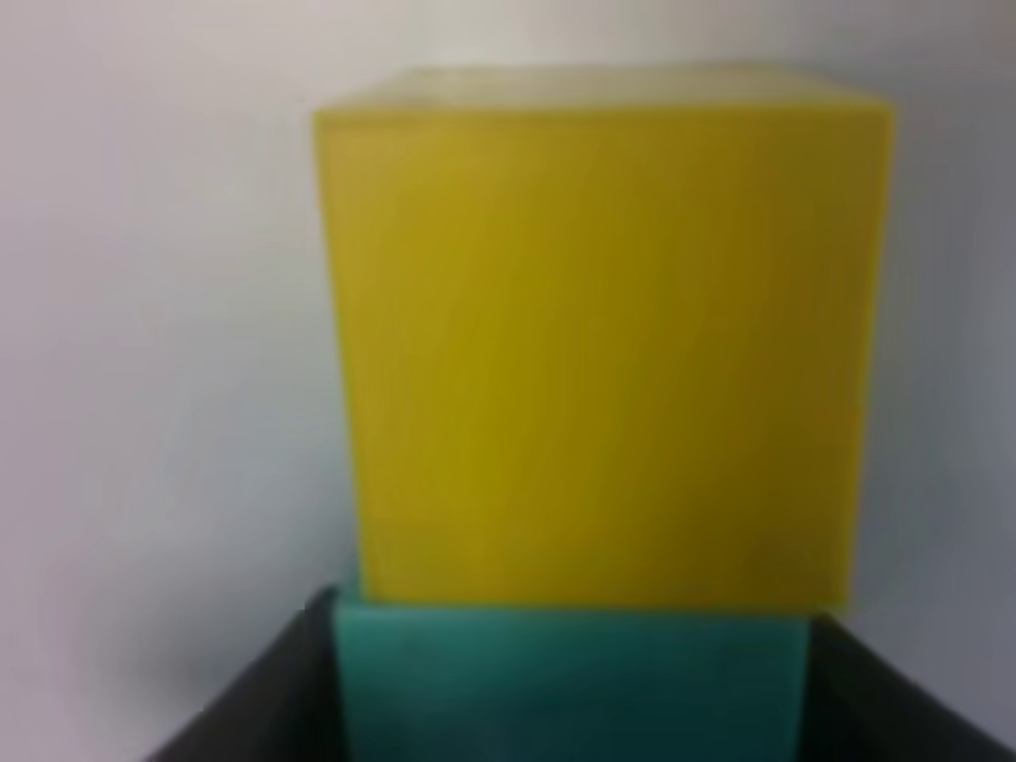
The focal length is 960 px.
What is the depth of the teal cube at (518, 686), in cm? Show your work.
Real span ≈ 4.6 cm
Opposite edges: (340, 678), (802, 699)
Span in pixels = √((802 − 340)² + (699 − 678)²) = 462 px
Depth = focal length × real span / span in pixels = 960 × 4.6 / 462 = 9.6 cm
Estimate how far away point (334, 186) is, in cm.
8.0
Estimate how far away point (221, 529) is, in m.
0.132
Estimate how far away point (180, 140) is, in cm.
11.4
